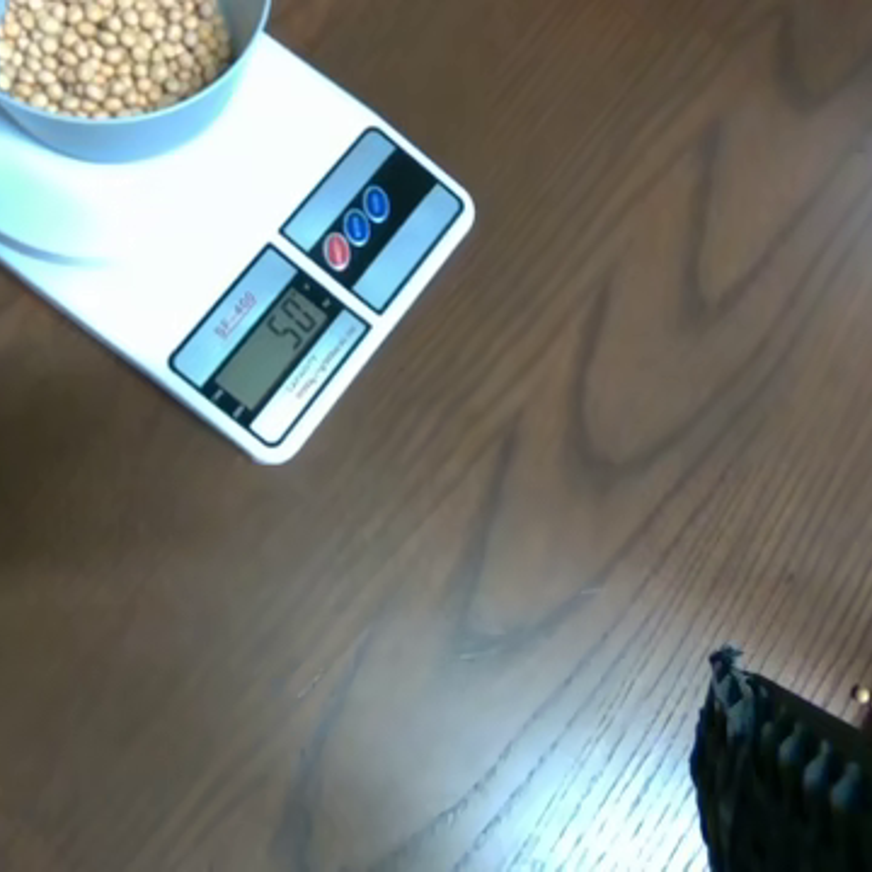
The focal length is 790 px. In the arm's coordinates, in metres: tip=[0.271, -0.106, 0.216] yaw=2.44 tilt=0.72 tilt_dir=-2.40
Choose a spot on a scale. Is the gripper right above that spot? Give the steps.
Scale: pixel (241, 255)
Spot straight below the gripper: (269, 663)
Offset right in the picture ≈ -0.017 m
Offset up in the picture ≈ 0.162 m
Picture right, in the arm's axes = (cos(yaw), sin(yaw)) = (cos(2.44), sin(2.44)) = (-0.764, 0.645)
Picture up, in the arm's axes = (-sin(yaw), cos(yaw)) = (-0.645, -0.764)
Move = offset right * picture right + offset up * picture up = -0.017 * (-0.764, 0.645) + 0.162 * (-0.645, -0.764) = (-0.092, -0.135) m
New position = tip + move = (0.271, -0.106) + (-0.092, -0.135) = (0.179, -0.241) m
Length of the move = sqrt((-0.092)^2 + (-0.135)^2) = 0.163 m
Lined up (within 0.02 m)? 0.163 >= 0.02, so no
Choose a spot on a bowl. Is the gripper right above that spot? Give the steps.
Bowl: pixel (105, 141)
Spot straight below the gripper: (269, 663)
Offset right in the picture ≈ -0.066 m
Offset up in the picture ≈ 0.181 m
Picture right, in the arm's axes = (cos(yaw), sin(yaw)) = (cos(2.44), sin(2.44)) = (-0.764, 0.645)
Picture up, in the arm's axes = (-sin(yaw), cos(yaw)) = (-0.645, -0.764)
Move = offset right * picture right + offset up * picture up = -0.066 * (-0.764, 0.645) + 0.181 * (-0.645, -0.764) = (-0.066, -0.181) m
New position = tip + move = (0.271, -0.106) + (-0.066, -0.181) = (0.205, -0.287) m
Length of the move = sqrt((-0.066)^2 + (-0.181)^2) = 0.193 m
Lined up (within 0.02 m)? 0.193 >= 0.02, so no
